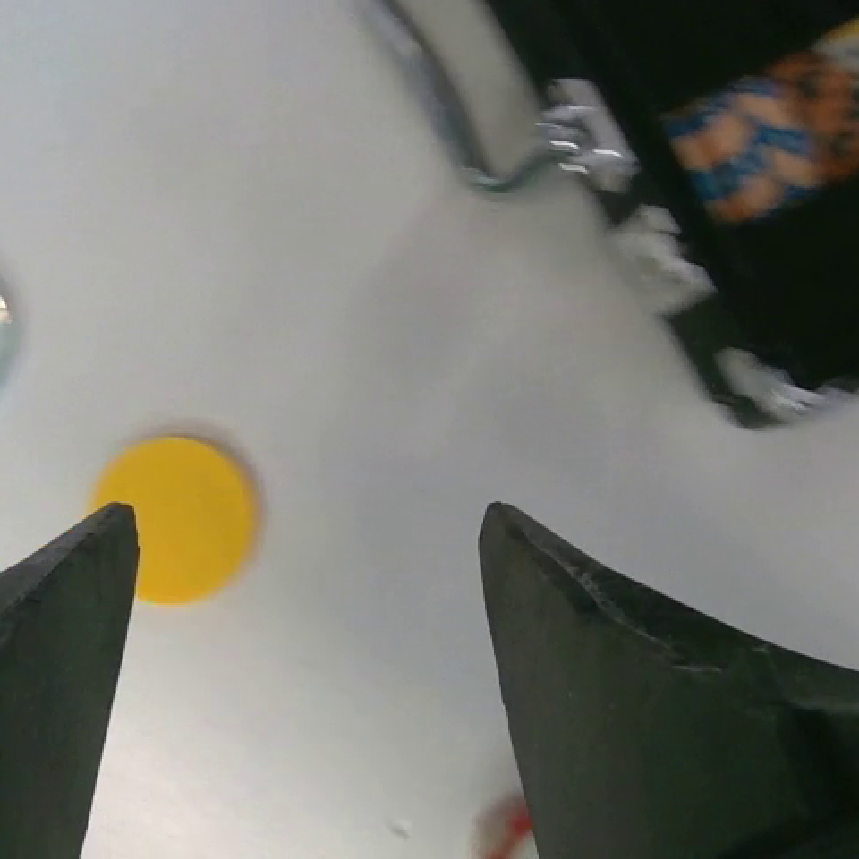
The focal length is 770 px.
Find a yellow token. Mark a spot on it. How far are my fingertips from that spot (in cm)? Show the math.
Where the fingertips would meet: pixel (309, 517), depth: about 14.9 cm
Yellow token: pixel (178, 516), depth: about 23.1 cm
Forward = object depth - fingertip depth = 23.1 - 14.9 = 8.2 cm
Right of the fingertips: about -4.0 cm
Down from the fingertips: about 0.9 cm
Distance = sqrt(forward^2 + right^2 + down^2) = sqrt(8.2^2 + (-4.0)^2 + 0.9^2) = 9.2 cm
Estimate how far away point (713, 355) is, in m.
0.22
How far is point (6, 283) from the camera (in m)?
0.24
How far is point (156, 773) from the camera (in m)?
0.23
